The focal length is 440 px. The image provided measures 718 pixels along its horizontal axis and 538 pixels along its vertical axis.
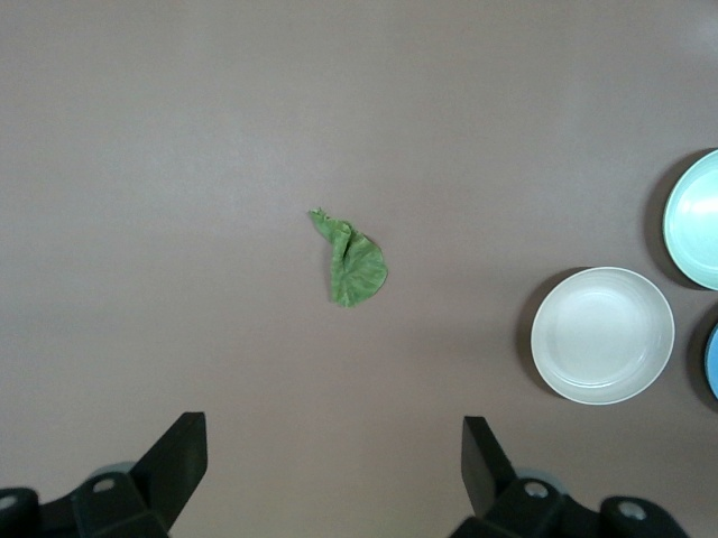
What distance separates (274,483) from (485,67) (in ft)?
2.222

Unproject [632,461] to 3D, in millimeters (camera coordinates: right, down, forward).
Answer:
(404, 281, 645)

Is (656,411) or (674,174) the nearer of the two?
(674,174)

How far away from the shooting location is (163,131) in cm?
60.4

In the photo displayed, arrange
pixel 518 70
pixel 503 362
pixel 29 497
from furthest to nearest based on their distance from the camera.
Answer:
pixel 503 362 > pixel 518 70 > pixel 29 497

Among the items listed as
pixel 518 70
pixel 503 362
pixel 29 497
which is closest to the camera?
pixel 29 497

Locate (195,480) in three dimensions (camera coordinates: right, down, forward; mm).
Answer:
(-56, 69, 144)

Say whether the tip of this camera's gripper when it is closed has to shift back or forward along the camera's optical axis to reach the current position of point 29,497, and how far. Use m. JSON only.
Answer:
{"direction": "back", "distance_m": 0.062}

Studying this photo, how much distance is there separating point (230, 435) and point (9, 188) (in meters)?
0.480

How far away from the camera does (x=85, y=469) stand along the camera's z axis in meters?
0.671

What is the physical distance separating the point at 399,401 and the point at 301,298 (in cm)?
21.1

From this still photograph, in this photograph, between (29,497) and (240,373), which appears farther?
(240,373)

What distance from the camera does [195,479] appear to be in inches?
5.67

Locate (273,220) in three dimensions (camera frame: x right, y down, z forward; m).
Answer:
(-0.126, -0.076, 0.616)

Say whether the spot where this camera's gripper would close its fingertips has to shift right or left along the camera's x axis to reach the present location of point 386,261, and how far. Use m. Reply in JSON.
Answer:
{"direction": "right", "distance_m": 0.044}

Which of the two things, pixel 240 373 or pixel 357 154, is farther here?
pixel 240 373

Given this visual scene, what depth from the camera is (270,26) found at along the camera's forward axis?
0.582 meters

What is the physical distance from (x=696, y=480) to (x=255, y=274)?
2.372 feet

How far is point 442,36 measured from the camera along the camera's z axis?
57.8cm

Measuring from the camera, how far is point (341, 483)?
0.662 metres

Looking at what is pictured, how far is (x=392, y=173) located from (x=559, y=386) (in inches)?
15.08

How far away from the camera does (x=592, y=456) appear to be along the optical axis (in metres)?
0.646

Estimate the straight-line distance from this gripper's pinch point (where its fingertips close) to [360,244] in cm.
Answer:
45.4

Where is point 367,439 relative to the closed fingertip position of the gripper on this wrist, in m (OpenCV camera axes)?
(0.018, 0.188, 0.489)

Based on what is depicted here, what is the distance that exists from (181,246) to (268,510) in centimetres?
42.7

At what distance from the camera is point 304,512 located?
0.670 meters

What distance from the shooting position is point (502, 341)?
2.060 feet
